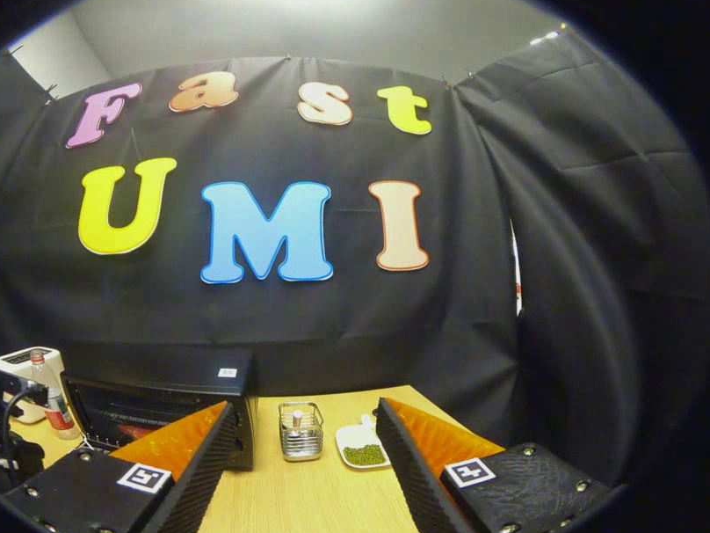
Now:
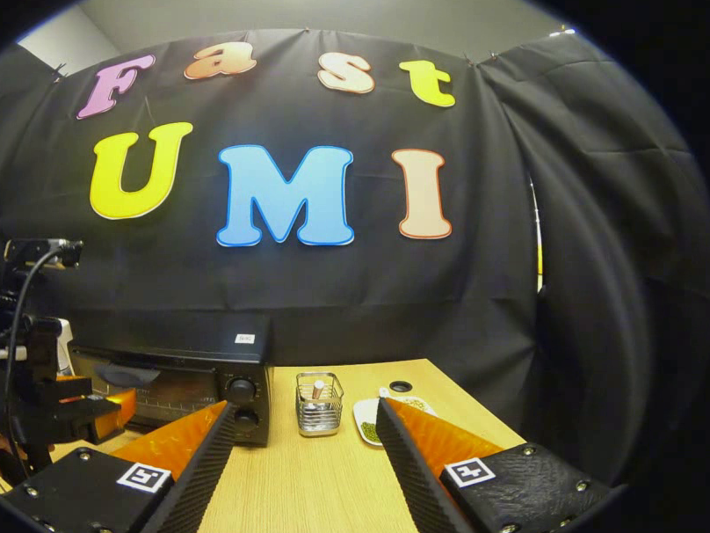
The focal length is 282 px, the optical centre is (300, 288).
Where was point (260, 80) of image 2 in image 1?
[242, 113]
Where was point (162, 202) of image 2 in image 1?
[147, 239]
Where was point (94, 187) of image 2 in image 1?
[82, 221]
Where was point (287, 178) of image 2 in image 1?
[267, 216]
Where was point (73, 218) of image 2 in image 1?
[63, 250]
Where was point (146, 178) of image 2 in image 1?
[132, 214]
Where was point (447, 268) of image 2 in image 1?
[426, 297]
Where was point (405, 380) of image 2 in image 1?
hidden
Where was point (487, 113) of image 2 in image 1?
[463, 136]
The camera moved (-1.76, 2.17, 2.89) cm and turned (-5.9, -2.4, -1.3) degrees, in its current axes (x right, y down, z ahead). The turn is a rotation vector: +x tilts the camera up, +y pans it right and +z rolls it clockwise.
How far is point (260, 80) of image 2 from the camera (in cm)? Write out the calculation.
Match in image 1: (242, 113)
Lens distortion: too large to triangulate
Estimated depth ~ 60.2 cm
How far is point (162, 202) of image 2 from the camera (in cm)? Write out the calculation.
Match in image 1: (147, 239)
Lens distortion: too large to triangulate
Estimated depth ~ 63.0 cm
